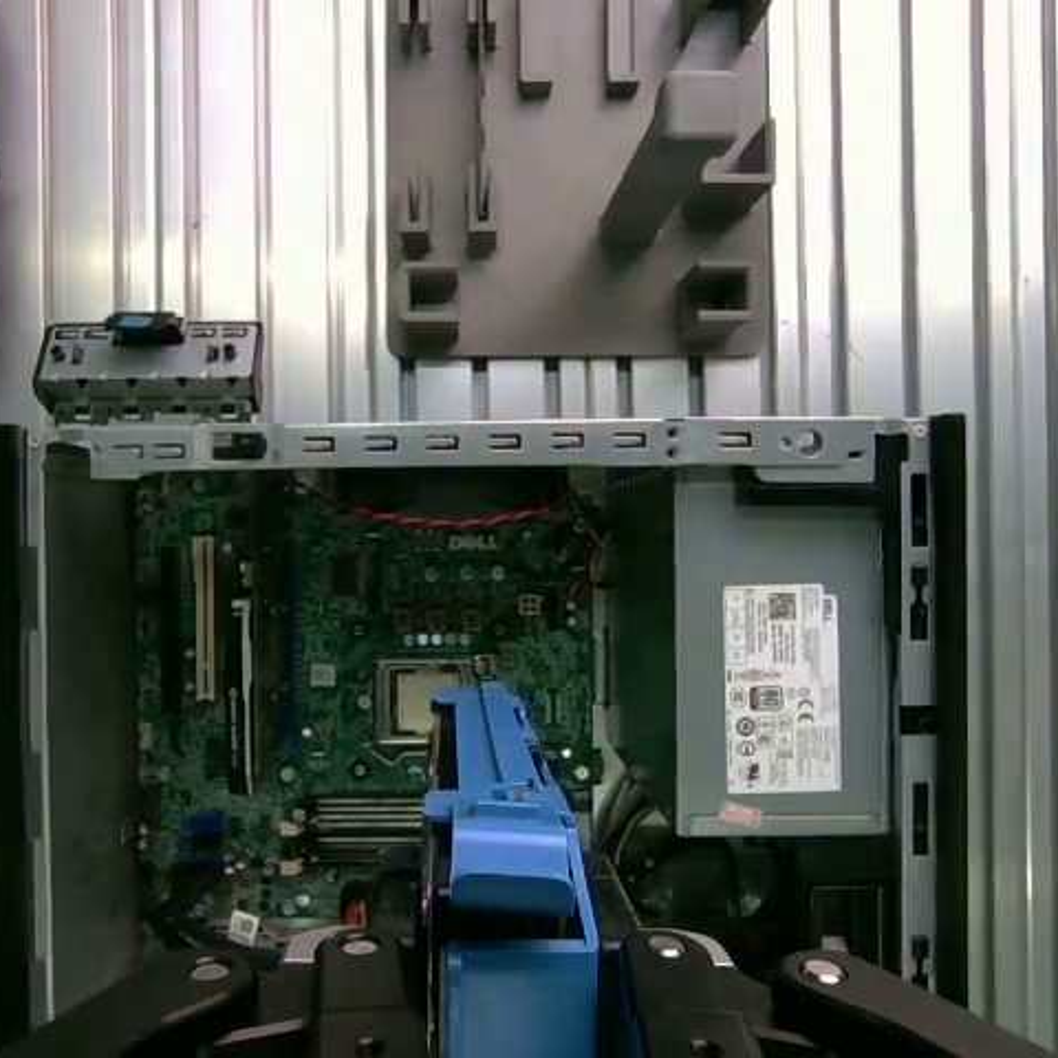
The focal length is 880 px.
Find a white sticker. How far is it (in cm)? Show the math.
Pixel: (783, 682)
Endpoints: (780, 584), (783, 791)
Size in pixels = √((783 − 780)² + (791 − 584)²) = 207 px
Actual size ≈ 7.7 cm
Depth = focal length × actual size ÷ size in pixels = 880 × 7.7 ÷ 207 = 32.7 cm
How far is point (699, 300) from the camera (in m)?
0.459
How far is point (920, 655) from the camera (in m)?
0.312
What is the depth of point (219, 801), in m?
0.464
